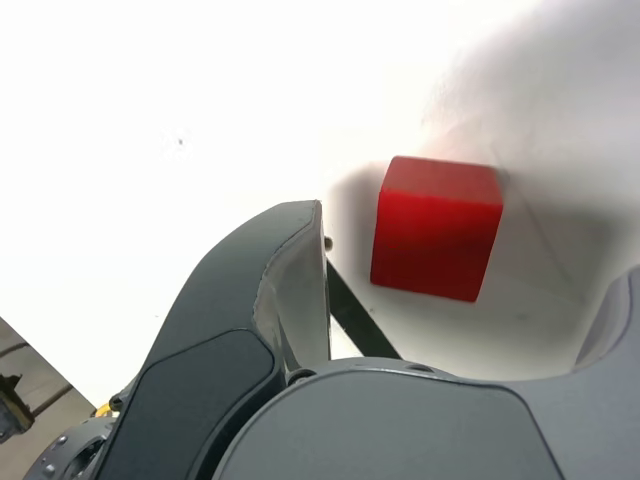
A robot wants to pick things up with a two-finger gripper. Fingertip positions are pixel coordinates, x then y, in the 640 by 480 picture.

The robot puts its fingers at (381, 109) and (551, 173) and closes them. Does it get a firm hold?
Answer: No

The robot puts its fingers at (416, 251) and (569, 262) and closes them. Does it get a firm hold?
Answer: No

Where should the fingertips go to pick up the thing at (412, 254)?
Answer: [[359, 205], [512, 226]]

